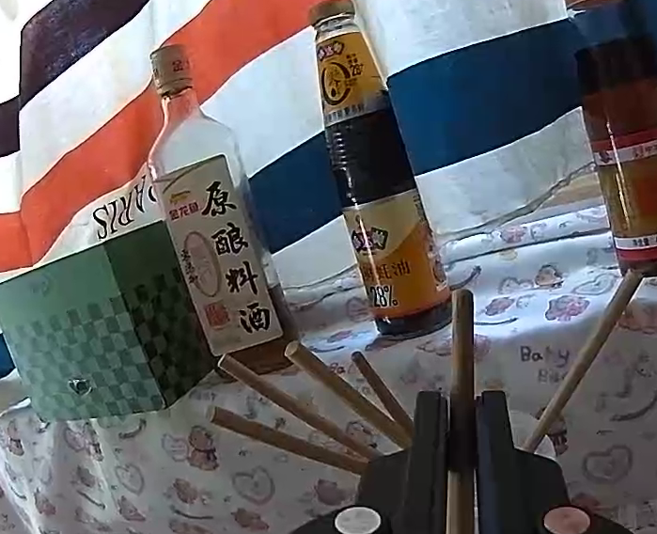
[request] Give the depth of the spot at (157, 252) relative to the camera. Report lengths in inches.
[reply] 17.9
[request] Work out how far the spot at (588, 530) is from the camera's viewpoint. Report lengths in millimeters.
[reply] 72
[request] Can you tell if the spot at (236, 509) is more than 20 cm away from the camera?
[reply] yes
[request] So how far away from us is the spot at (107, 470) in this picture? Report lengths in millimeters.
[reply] 491
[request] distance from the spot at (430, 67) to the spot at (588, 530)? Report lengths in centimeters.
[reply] 30.0
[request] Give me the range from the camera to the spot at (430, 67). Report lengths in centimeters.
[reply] 32.6
